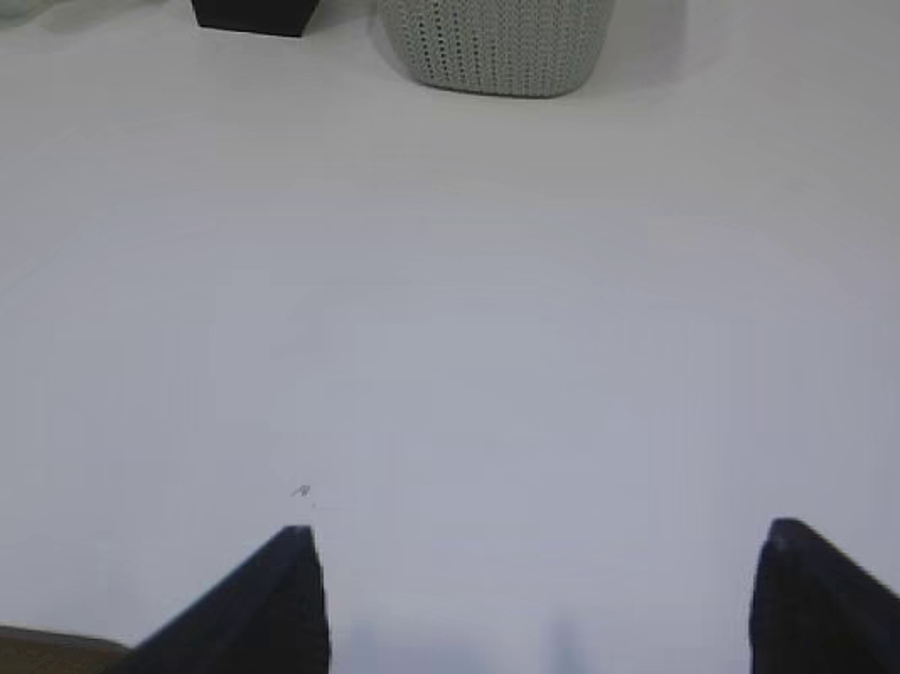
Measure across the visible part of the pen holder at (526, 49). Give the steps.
Physical size ≈ 12.7 cm
Edge pixels: (395, 48), (600, 48)
Apparent size = 600 − 395 = 205 px
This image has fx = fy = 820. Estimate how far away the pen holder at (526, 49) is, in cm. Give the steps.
Distance = focal length × physical size / apparent size = 820 × 12.7 / 205 = 50.8 cm
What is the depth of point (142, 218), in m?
0.456
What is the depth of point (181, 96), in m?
0.518
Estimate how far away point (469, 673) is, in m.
0.320
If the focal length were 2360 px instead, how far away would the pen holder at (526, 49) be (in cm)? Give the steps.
Distance = focal length × physical size / apparent size = 2360 × 12.7 / 205 = 146.2 cm
